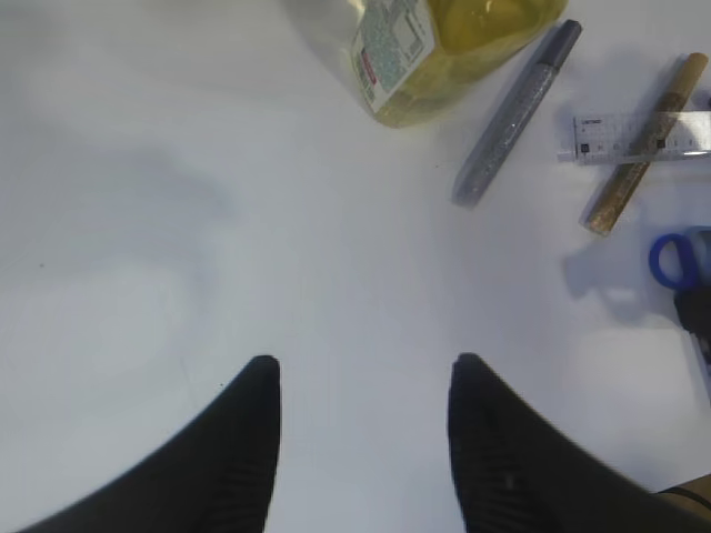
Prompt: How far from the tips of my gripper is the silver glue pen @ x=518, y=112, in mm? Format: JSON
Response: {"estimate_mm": 253}

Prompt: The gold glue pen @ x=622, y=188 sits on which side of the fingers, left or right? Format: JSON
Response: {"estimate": "right"}

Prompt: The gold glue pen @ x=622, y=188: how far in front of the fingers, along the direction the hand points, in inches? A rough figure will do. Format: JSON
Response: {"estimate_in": 9}

